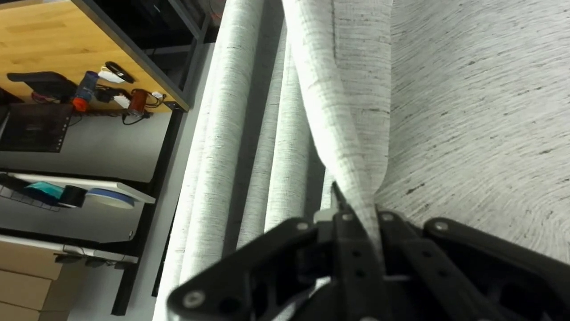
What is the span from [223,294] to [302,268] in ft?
0.137

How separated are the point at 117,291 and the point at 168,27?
139.5 centimetres

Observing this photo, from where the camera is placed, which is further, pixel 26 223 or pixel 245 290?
pixel 26 223

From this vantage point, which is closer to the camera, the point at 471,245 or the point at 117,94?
the point at 471,245

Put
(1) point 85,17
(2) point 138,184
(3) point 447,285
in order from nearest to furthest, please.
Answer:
(3) point 447,285 < (1) point 85,17 < (2) point 138,184

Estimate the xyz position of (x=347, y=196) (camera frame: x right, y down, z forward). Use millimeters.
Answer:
(26, 16, 142)

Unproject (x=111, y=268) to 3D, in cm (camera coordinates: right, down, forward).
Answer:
(-81.3, 50.0, 152.0)

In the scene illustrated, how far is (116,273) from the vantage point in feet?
4.936

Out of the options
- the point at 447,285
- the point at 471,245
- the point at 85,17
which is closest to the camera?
the point at 447,285

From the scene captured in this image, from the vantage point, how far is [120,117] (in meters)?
1.862

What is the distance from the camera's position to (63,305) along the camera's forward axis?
138.9 centimetres

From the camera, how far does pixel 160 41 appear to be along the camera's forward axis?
1934 mm

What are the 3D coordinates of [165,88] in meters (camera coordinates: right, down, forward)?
(-0.607, -0.364, 1.649)

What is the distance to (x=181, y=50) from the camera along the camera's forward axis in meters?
1.945

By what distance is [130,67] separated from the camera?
152.7 centimetres

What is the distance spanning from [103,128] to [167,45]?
2.011ft

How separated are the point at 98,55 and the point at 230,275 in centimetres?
168.5

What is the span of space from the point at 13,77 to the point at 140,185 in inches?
33.87

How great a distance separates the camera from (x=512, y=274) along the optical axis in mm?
99

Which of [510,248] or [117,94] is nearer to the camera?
[510,248]

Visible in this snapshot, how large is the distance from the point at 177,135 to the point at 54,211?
72.2cm

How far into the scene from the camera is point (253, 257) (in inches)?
4.05

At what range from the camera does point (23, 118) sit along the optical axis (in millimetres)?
1757
